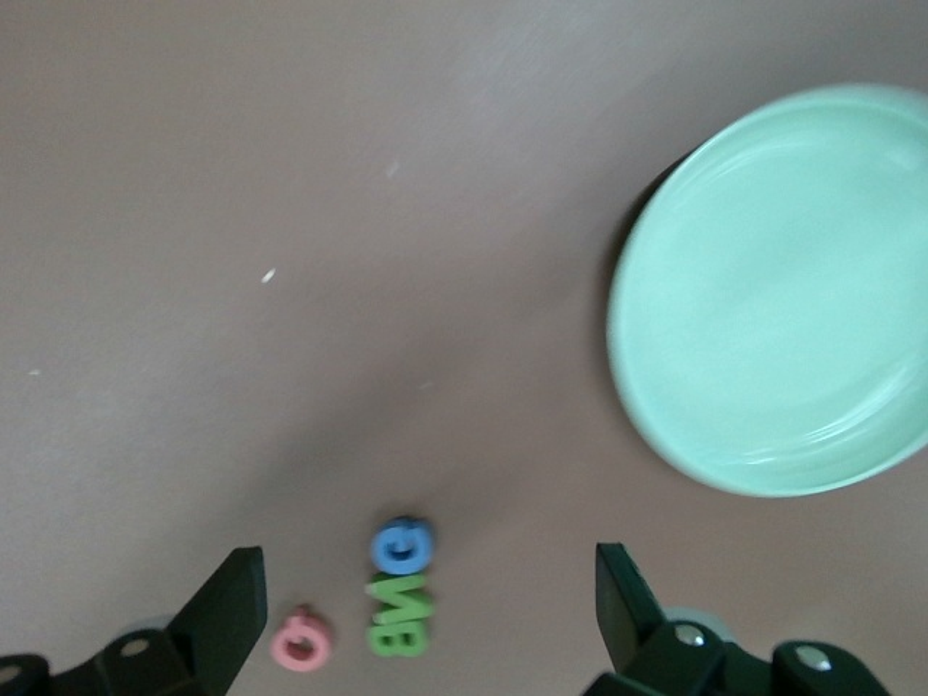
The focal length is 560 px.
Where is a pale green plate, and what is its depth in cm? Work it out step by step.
Position in the image: (777, 289)
Endpoints: (767, 106), (767, 496)
Size in the image = 496 - 106 = 390 px
Physical size ≈ 19.4 cm
Distance from the camera = focal length · physical size / size in the image = 560 · 19.4 / 390 = 27.9 cm
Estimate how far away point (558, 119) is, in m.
0.269
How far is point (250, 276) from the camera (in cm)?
28.1
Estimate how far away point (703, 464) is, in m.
0.293
